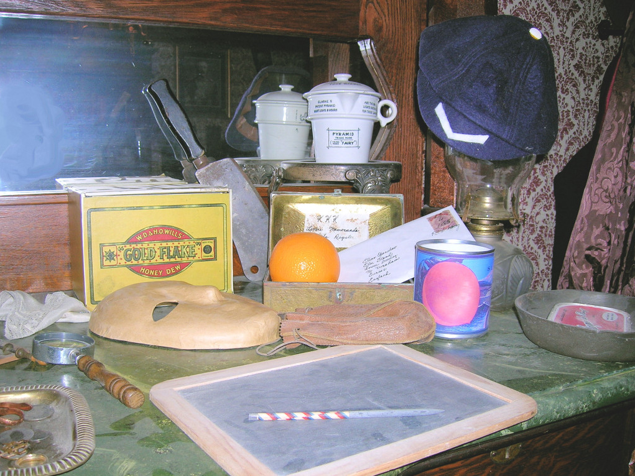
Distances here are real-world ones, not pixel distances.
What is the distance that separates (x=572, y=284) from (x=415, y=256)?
511 mm

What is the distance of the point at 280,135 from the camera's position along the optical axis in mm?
1054

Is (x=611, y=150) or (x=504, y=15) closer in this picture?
(x=504, y=15)

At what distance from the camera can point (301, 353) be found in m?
0.66

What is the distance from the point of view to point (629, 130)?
101 cm

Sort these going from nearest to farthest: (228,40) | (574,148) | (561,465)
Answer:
(561,465) → (228,40) → (574,148)

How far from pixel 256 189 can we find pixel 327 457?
670mm

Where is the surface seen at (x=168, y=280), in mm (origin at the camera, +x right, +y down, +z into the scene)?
(-228, 65, 800)

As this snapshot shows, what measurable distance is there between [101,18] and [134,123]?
18cm

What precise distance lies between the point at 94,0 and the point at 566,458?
100cm

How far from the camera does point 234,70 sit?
1019 mm

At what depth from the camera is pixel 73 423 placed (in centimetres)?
47

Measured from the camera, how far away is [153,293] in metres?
0.71

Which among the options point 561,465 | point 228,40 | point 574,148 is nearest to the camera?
point 561,465

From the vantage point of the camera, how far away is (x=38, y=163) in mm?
898

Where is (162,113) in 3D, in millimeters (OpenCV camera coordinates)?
(-278, -224, 941)

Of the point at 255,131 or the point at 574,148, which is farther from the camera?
the point at 574,148

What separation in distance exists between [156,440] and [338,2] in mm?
916

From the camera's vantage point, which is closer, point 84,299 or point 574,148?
point 84,299

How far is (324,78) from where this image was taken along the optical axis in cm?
110

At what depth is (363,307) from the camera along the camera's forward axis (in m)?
0.72

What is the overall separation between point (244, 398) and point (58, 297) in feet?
1.38

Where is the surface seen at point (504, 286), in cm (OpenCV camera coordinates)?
(30, 8, 84)
